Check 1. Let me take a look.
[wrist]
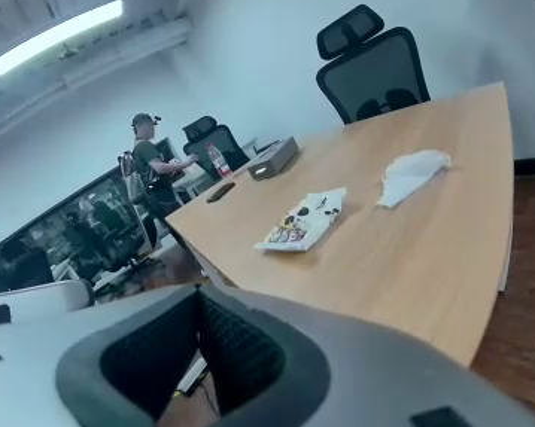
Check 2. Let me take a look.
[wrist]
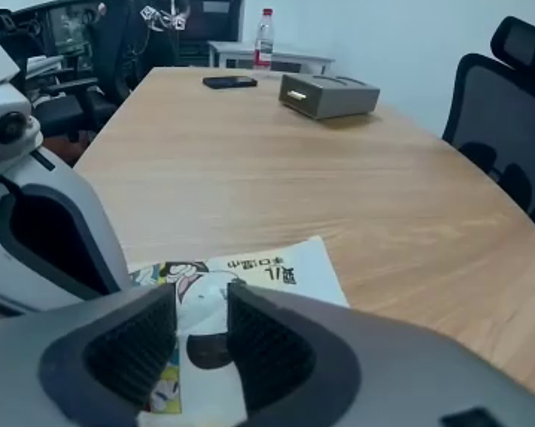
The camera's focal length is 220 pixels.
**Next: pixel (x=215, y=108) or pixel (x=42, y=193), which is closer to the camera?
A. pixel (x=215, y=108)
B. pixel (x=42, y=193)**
B.

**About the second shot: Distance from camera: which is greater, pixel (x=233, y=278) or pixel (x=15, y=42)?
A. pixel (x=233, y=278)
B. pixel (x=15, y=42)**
B.

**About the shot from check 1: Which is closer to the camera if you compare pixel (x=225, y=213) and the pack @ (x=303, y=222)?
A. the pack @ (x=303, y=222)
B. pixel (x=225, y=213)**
A.

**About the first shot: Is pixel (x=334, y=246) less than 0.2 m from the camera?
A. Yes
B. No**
B.

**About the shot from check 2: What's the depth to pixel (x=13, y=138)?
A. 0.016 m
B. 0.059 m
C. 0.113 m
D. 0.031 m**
B.

